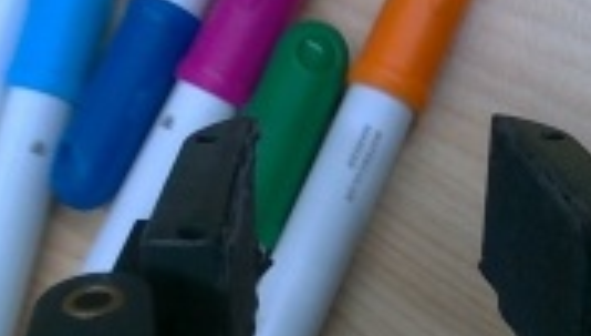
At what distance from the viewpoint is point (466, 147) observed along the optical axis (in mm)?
154

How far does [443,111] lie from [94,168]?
7.5 centimetres

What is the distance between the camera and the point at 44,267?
161 mm

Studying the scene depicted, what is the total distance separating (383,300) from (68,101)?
79 mm

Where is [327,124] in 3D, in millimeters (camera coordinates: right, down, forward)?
(6, -9, 149)

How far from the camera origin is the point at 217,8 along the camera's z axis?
151 mm

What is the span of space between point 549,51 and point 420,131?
33mm

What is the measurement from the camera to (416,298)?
5.93 inches

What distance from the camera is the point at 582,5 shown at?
0.507 ft

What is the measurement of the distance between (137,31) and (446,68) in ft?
0.220

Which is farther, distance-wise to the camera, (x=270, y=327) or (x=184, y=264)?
(x=270, y=327)

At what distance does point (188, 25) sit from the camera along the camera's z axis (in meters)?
0.153

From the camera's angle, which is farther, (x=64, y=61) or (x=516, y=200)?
(x=64, y=61)

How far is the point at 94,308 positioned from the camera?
0.073m

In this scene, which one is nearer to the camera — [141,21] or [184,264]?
[184,264]

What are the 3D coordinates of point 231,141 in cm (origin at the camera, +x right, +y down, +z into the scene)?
(-0.9, -0.4, 9.6)

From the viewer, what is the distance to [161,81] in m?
0.152

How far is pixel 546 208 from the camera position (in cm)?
8.2

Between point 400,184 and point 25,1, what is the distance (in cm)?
9.2

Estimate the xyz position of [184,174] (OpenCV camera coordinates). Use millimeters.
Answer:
(-13, 1, 88)
